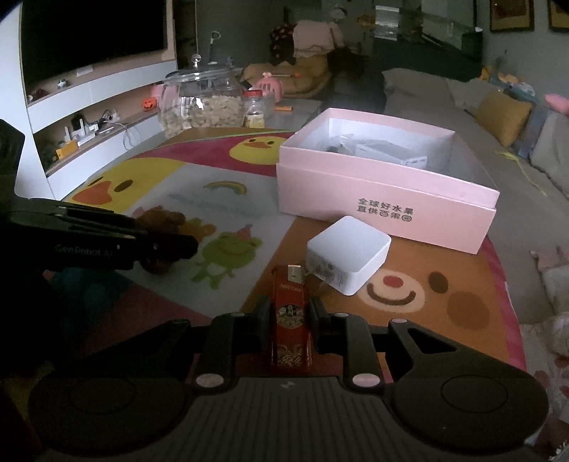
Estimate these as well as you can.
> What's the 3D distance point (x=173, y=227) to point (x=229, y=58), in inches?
138.9 in
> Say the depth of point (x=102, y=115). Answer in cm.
177.5 cm
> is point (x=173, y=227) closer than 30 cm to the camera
yes
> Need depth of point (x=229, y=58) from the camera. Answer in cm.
275.4 cm
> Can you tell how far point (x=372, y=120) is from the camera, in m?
0.341 m
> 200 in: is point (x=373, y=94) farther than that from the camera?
no
